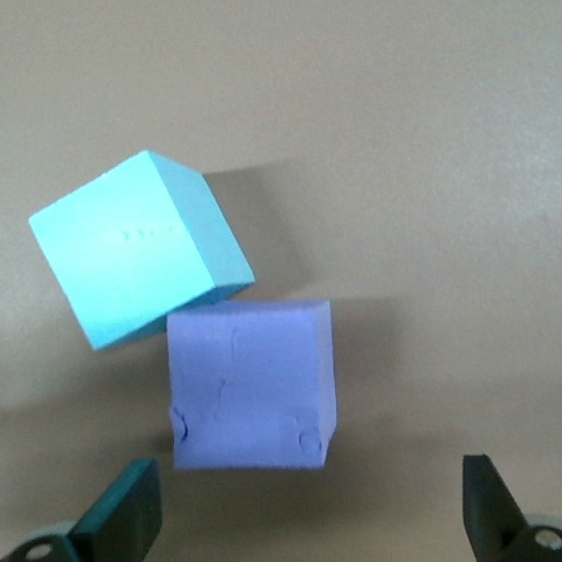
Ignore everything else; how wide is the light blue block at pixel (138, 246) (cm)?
About 7.7 cm
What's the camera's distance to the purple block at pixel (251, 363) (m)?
About 0.198 m
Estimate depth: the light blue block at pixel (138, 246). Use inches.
About 7.9 in
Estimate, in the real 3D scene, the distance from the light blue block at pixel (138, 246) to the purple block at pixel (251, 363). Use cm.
About 6.4 cm
